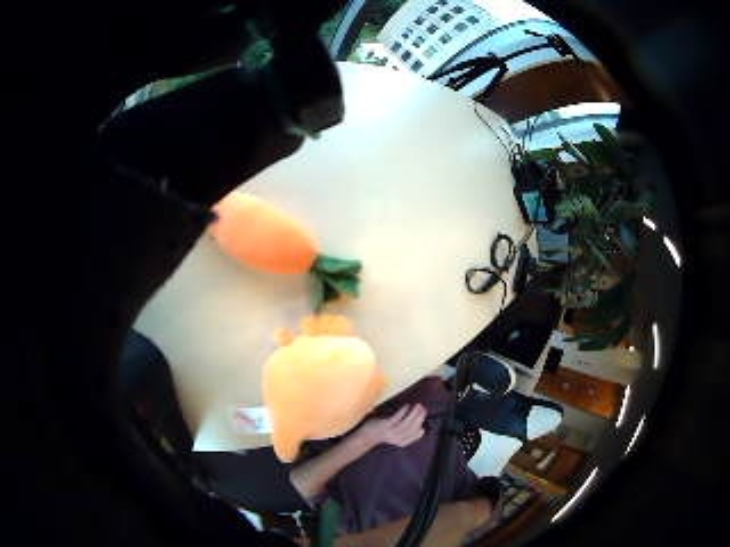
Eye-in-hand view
estimated depth of the surface at (x=391, y=333): 243 millimeters
the surface at (x=215, y=299) depth (from camera): 157 millimeters
depth at the surface at (x=368, y=158): 213 millimeters
the surface at (x=313, y=295) depth value: 198 millimeters
closer one (the surface at (x=443, y=272), the surface at (x=368, y=301)): the surface at (x=368, y=301)
